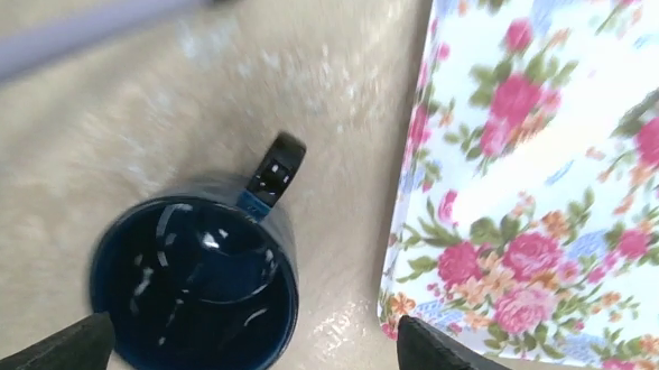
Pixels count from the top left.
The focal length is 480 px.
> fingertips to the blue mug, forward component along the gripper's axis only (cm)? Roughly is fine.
8 centimetres.
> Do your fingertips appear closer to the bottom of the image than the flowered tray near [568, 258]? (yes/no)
Yes.
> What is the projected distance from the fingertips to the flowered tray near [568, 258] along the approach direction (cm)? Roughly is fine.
9 centimetres.
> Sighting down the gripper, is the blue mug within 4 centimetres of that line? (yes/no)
No.
